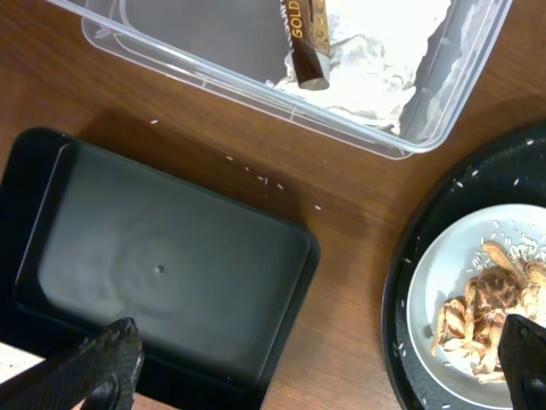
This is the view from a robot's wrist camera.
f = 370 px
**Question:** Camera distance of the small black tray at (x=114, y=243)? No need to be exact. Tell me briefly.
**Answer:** The small black tray at (x=114, y=243) sits about 0.35 meters away.

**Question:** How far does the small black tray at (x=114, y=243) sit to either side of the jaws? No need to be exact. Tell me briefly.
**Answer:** For the small black tray at (x=114, y=243): 0.20 meters left.

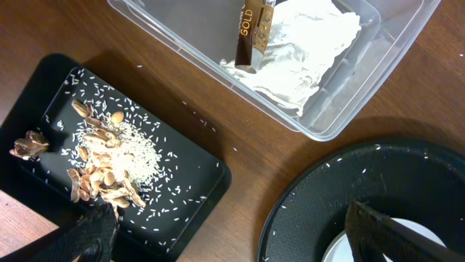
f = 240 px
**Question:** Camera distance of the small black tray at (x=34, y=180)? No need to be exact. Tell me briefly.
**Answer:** The small black tray at (x=34, y=180) sits about 0.33 meters away.

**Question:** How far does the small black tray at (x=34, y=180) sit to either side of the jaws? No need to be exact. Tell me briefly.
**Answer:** For the small black tray at (x=34, y=180): 0.28 meters left.

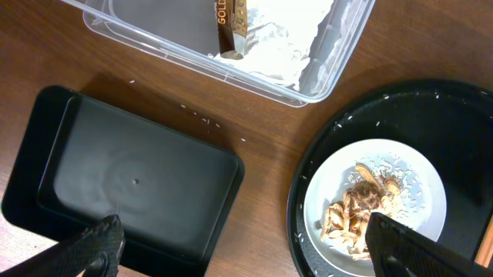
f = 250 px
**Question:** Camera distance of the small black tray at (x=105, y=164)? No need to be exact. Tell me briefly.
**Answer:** The small black tray at (x=105, y=164) sits about 0.35 meters away.

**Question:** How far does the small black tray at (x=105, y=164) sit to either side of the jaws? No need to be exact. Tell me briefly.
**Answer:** For the small black tray at (x=105, y=164): 0.20 meters left.

